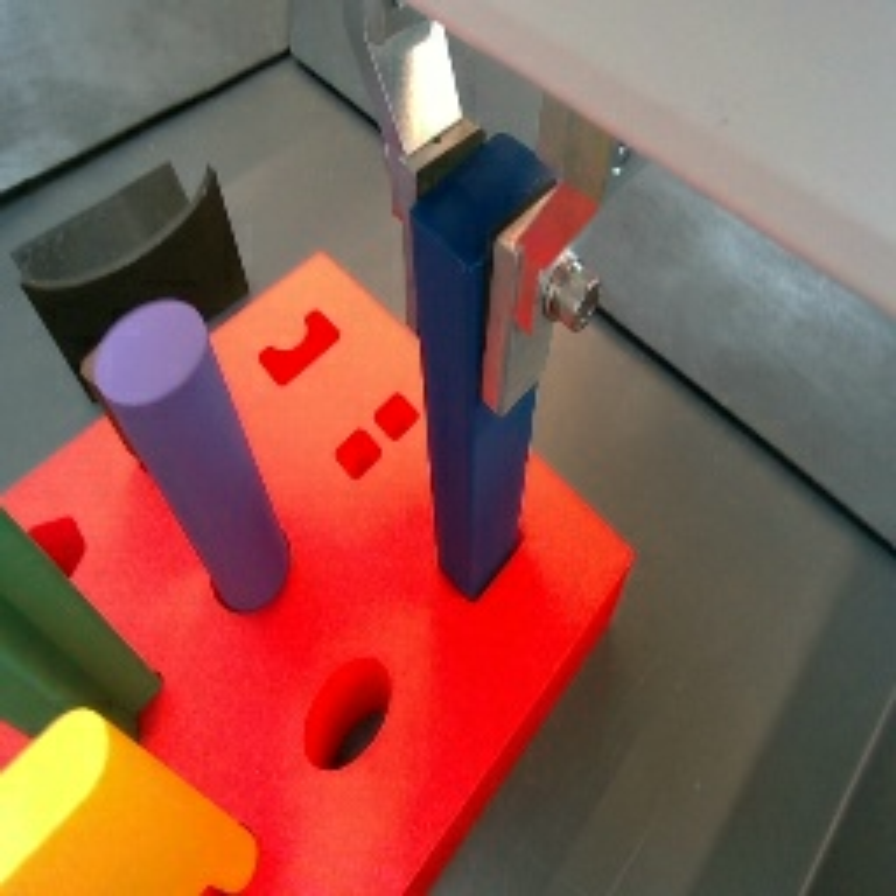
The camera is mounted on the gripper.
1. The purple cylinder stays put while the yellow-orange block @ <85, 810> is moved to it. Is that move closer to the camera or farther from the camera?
farther
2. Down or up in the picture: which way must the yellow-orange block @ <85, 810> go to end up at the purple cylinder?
up
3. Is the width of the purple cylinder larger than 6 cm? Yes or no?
No
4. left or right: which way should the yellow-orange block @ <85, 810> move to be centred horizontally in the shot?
right
